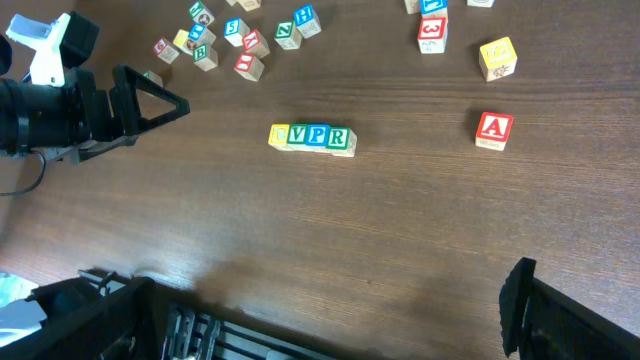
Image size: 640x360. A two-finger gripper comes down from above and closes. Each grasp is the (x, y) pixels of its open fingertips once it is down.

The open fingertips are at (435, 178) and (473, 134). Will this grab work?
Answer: No

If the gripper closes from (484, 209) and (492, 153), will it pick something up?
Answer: No

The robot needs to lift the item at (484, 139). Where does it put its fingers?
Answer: [[468, 130], [518, 138]]

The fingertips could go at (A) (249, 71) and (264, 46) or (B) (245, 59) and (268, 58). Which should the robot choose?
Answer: B

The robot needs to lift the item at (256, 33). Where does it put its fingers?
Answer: [[247, 82], [266, 35]]

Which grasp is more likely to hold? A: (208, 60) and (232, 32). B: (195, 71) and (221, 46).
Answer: B

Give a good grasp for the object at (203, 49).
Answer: [[201, 71], [217, 48]]

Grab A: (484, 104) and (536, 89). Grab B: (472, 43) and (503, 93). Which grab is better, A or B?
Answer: B

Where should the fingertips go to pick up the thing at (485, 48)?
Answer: [[472, 72], [520, 55]]

